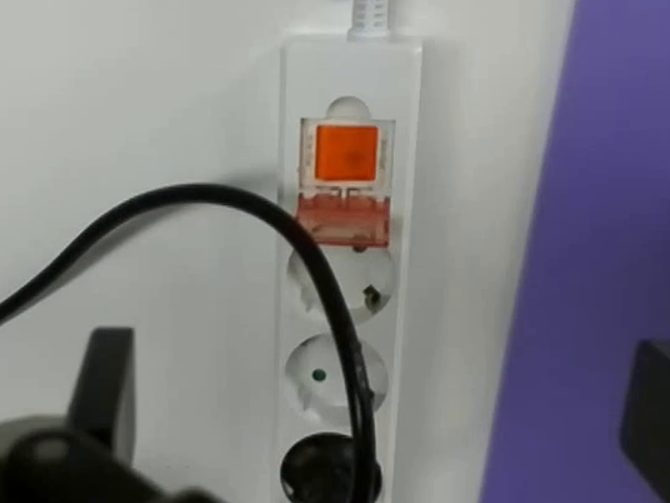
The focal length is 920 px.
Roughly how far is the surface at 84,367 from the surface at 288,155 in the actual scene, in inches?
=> 7.9 in
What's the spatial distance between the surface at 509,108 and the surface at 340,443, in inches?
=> 5.8 in
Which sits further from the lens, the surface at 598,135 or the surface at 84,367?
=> The surface at 598,135
